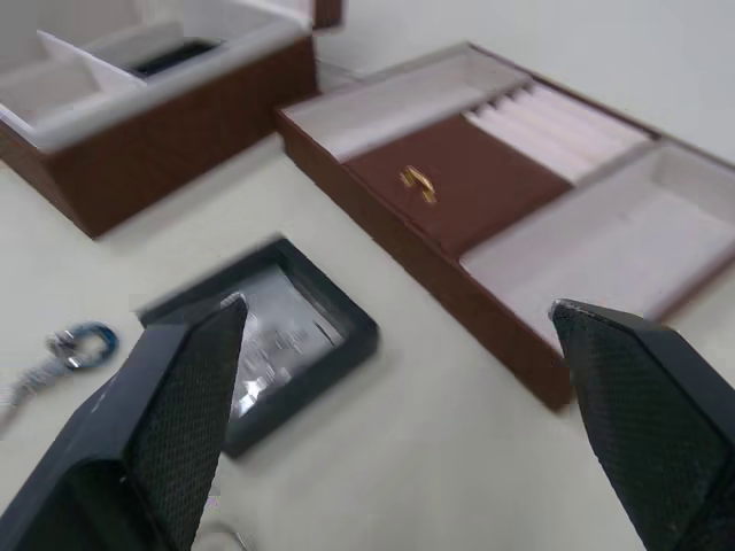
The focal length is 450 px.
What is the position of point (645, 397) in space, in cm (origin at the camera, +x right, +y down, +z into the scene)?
(4.5, 2.0, 7.1)

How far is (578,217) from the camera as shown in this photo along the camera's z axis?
21.3 centimetres

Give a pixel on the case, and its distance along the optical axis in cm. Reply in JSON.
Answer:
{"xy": [258, 357], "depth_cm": 17.5}

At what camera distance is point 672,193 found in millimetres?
235

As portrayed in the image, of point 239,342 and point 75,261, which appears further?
point 75,261

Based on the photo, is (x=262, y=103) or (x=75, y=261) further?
(x=262, y=103)

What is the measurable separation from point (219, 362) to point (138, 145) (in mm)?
181

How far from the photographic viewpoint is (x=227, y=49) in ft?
0.792

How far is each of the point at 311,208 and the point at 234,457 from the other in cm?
13.4

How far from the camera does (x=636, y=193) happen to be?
236 millimetres

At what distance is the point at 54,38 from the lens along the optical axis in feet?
1.095

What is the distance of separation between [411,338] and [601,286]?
0.090 metres

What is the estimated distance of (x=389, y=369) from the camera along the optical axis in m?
0.175

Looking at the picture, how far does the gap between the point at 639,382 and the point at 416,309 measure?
124 mm

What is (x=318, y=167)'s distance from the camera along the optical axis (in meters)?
0.240

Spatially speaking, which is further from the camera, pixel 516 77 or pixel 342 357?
pixel 516 77

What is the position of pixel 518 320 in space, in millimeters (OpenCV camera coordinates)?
(54, 16, 157)

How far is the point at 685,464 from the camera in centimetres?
6.3
